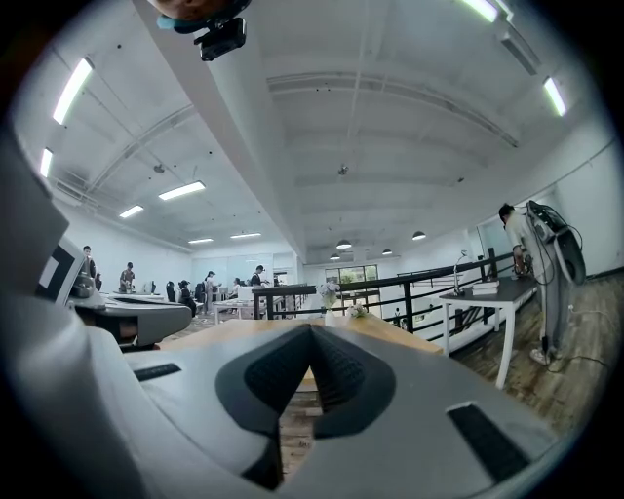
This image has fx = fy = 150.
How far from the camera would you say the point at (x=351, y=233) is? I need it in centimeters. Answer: approx. 651.6 centimeters
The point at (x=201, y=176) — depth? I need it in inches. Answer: approx. 110.9 inches
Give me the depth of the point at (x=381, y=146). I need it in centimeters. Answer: approx. 250.6 centimeters
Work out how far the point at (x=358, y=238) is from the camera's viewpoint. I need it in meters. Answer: approx. 6.439 meters
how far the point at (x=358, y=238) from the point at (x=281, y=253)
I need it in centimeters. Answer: approx. 346.5 centimeters
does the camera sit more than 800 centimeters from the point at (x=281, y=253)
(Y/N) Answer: N
